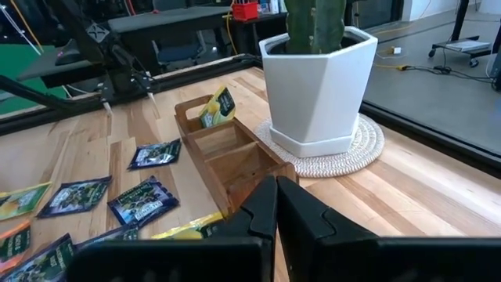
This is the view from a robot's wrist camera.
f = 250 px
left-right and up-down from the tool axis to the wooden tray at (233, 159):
38 mm to the left and 70 mm down.
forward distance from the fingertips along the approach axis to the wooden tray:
182 mm.
